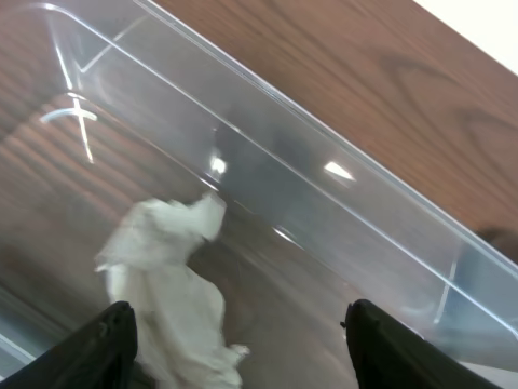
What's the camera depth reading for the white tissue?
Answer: 0.192 m
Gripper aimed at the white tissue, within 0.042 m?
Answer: no
